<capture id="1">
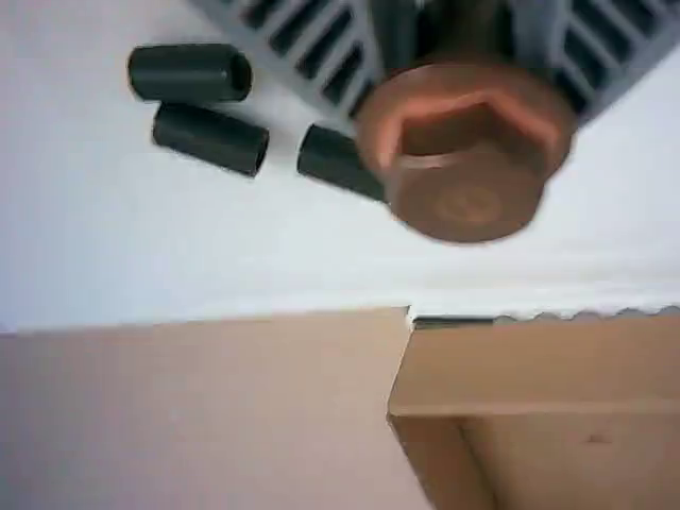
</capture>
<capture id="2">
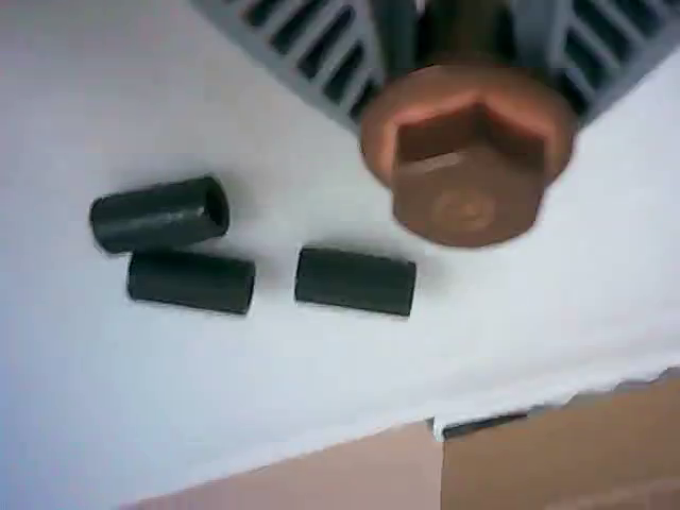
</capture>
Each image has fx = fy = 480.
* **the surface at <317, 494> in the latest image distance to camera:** 8.5 inches
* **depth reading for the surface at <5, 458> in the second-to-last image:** 9.1 inches
